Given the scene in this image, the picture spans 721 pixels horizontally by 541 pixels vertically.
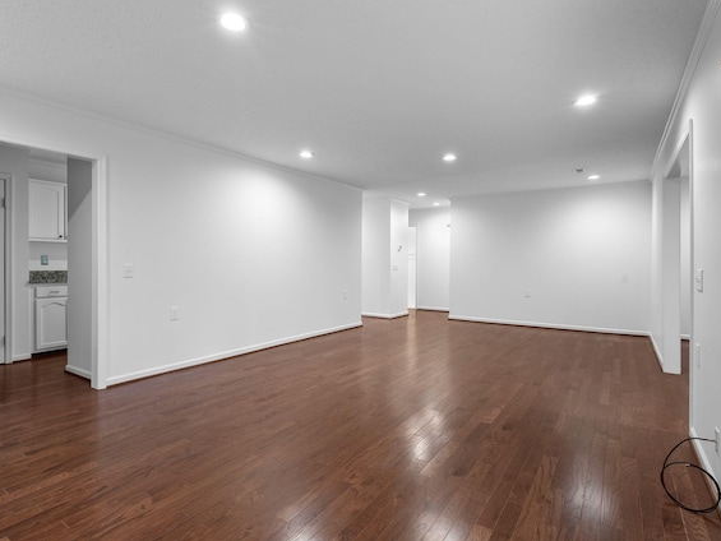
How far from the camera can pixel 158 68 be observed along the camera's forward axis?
275 centimetres

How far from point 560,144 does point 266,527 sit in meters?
4.57

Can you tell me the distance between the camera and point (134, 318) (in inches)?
156

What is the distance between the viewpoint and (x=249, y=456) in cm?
246

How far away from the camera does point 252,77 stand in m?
2.88

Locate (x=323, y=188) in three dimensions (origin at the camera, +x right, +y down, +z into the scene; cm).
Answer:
(-60, -133, 646)

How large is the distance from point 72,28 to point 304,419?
2.91 m

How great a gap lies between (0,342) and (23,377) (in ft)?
2.91

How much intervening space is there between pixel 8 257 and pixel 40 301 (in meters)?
0.66

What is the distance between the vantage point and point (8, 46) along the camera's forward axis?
2.47 meters

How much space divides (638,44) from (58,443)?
4.46m

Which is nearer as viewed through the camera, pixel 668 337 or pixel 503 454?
pixel 503 454

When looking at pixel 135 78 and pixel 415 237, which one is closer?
pixel 135 78

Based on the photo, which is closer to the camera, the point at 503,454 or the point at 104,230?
the point at 503,454

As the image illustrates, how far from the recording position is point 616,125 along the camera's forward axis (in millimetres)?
3881

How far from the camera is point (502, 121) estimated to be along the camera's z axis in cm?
377

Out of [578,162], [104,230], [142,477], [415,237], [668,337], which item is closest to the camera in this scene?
[142,477]

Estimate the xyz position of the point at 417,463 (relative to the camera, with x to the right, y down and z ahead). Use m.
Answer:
(0.34, 1.14, 2.36)

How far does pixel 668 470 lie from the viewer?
91.2 inches

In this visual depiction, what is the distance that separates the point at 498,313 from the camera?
25.6 ft

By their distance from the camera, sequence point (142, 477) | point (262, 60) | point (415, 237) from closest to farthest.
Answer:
point (142, 477) < point (262, 60) < point (415, 237)

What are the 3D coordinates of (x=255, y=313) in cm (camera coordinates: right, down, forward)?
(-139, 57, 529)

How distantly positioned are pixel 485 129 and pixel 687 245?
4.49 metres
